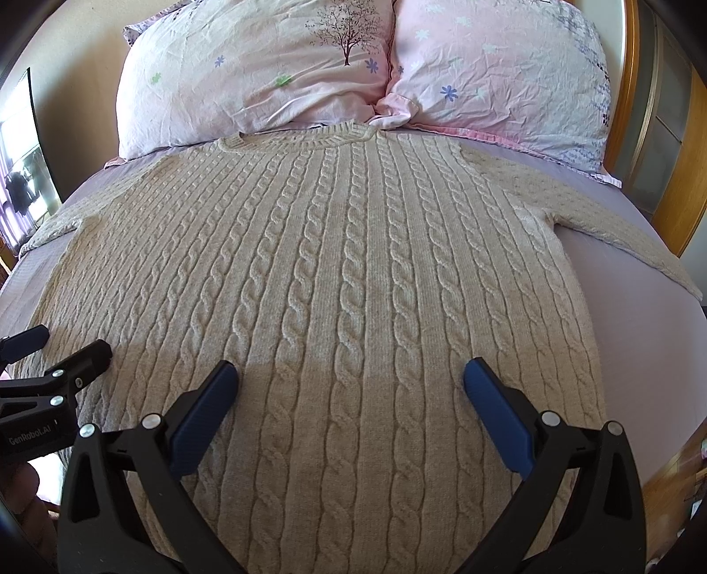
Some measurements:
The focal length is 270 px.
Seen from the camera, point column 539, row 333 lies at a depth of 0.12 m.
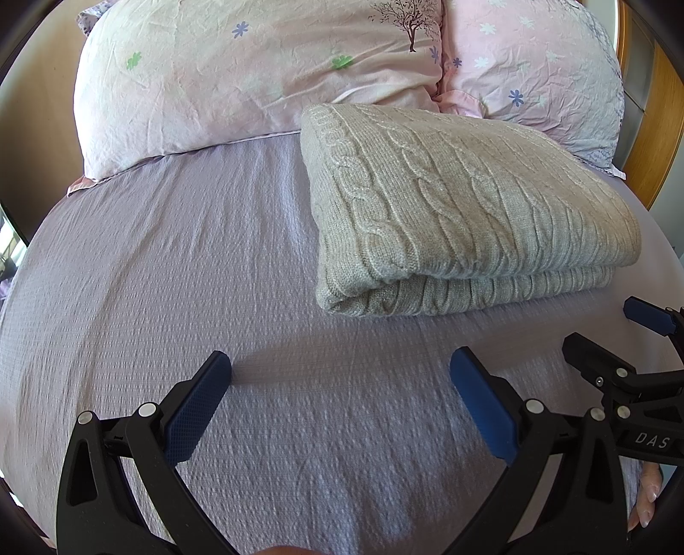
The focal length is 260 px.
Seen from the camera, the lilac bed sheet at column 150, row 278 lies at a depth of 0.15 m.
